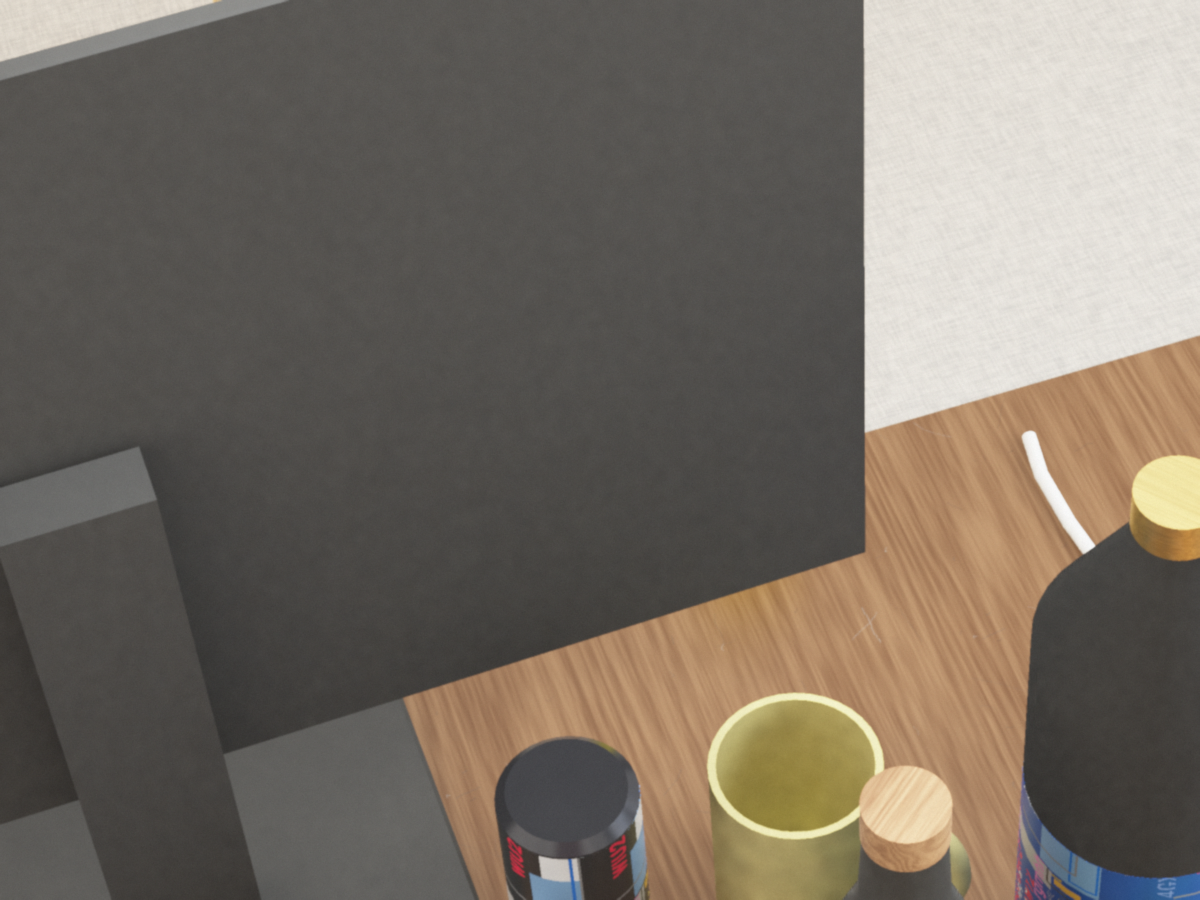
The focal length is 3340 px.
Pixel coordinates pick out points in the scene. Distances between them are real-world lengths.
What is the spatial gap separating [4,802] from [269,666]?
4.44 inches

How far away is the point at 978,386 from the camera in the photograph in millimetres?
2692

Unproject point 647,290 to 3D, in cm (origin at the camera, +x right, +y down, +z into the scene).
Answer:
(1.7, -5.6, 116.3)

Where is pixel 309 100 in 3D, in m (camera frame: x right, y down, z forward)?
(-0.091, -0.109, 1.045)

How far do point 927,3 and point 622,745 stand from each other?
5.604 feet

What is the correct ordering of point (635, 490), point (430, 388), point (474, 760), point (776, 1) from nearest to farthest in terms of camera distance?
point (776, 1) < point (430, 388) < point (635, 490) < point (474, 760)

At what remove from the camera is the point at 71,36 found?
3026 millimetres

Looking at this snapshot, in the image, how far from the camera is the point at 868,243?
2800 millimetres

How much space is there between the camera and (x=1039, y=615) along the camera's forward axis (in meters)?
1.12

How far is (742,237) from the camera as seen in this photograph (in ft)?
3.80

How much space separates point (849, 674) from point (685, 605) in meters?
0.12

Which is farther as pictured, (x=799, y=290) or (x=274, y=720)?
(x=274, y=720)

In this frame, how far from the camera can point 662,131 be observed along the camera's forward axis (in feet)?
3.63

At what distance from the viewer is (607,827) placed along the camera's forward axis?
47.09 inches

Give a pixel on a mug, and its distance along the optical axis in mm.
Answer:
[794,789], 1321 mm

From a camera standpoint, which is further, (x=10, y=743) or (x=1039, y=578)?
(x=1039, y=578)

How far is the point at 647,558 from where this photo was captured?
1275 millimetres

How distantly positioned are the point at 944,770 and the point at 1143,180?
154.0cm
